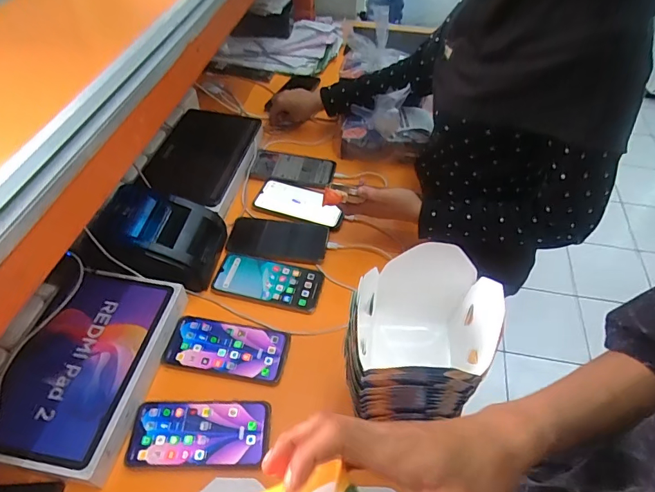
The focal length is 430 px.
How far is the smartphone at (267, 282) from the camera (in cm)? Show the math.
Edge pixels: (217, 271), (320, 294)
True size parallel to the image plane ≈ 16.8 cm
Size in pixels = sqrt((320 - 217)^2 + (294 - 271)^2) = 106 px
Distance from the camera = focal length * true size / size in pixels = 430 * 16.8 / 106 = 68.2 cm
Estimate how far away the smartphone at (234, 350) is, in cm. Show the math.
Edge pixels: (171, 337), (285, 359)
True size parallel to the image plane ≈ 16.6 cm
Size in pixels = sqrt((285 - 171)^2 + (359 - 337)^2) = 116 px
Distance from the camera = focal length * true size / size in pixels = 430 * 16.6 / 116 = 61.5 cm
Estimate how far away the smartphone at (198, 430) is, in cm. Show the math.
Edge pixels: (130, 435), (268, 434)
True size parallel to the image plane ≈ 17.2 cm
Size in pixels = sqrt((268 - 130)^2 + (435 - 434)^2) = 138 px
Distance from the camera = focal length * true size / size in pixels = 430 * 17.2 / 138 = 53.6 cm
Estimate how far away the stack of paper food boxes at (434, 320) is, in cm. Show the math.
Edge pixels: (425, 242), (424, 421)
True size parallel to the image plane ≈ 17.2 cm
Size in pixels = sqrt((425 - 424)^2 + (421 - 242)^2) = 179 px
Distance from the camera = focal length * true size / size in pixels = 430 * 17.2 / 179 = 41.3 cm
